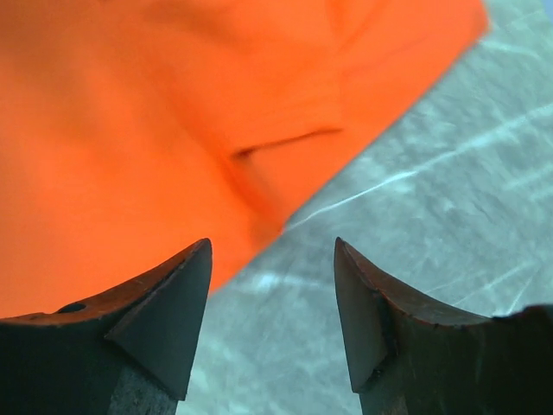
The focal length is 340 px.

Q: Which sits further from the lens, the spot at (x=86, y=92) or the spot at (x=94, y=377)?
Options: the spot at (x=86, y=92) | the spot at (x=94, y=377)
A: the spot at (x=86, y=92)
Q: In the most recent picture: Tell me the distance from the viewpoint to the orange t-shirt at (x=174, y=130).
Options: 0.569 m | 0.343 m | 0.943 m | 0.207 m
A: 0.207 m
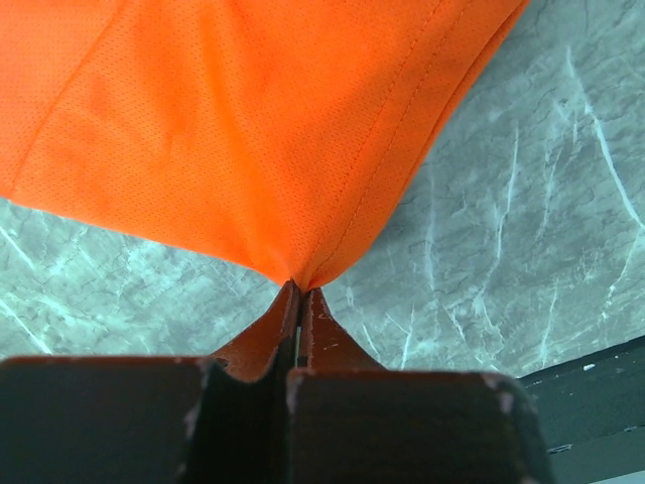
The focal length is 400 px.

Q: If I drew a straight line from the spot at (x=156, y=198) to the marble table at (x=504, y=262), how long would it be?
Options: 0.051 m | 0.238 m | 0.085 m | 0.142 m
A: 0.142 m
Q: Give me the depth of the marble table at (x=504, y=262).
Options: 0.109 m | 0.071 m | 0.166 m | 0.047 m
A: 0.166 m
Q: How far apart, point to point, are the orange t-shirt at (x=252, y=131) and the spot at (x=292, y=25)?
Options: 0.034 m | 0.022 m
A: 0.034 m
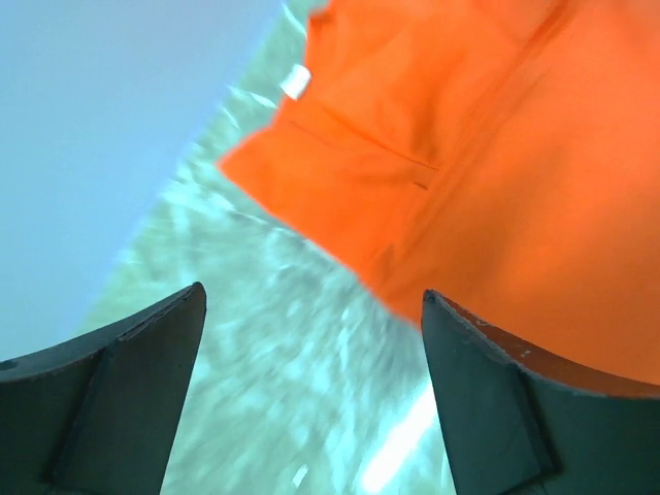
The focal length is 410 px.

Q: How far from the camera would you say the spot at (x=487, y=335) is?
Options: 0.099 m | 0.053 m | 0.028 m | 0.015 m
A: 0.099 m
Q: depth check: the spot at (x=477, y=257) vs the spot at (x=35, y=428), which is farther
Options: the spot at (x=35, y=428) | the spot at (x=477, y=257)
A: the spot at (x=477, y=257)
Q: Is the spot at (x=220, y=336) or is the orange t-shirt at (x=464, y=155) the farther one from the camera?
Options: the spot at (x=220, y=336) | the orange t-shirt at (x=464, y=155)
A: the spot at (x=220, y=336)
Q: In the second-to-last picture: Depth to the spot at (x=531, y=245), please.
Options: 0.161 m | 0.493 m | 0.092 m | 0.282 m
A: 0.161 m
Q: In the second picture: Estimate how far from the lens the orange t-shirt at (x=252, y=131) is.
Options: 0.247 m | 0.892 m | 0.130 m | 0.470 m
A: 0.130 m
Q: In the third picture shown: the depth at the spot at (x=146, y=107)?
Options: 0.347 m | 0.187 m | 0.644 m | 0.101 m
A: 0.347 m
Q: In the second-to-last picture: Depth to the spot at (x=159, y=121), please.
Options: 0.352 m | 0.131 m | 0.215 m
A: 0.131 m
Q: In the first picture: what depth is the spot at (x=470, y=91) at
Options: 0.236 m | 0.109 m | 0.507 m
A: 0.236 m
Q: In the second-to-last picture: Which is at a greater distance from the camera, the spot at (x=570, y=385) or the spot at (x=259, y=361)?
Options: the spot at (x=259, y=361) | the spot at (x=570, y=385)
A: the spot at (x=570, y=385)
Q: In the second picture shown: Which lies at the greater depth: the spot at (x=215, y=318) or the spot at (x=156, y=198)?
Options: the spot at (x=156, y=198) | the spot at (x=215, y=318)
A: the spot at (x=215, y=318)
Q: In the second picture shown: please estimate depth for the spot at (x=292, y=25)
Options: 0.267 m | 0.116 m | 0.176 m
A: 0.116 m
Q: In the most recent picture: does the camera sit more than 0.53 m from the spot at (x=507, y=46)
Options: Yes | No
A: No
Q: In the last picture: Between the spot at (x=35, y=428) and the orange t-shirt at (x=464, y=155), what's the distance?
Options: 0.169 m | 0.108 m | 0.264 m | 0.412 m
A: 0.264 m
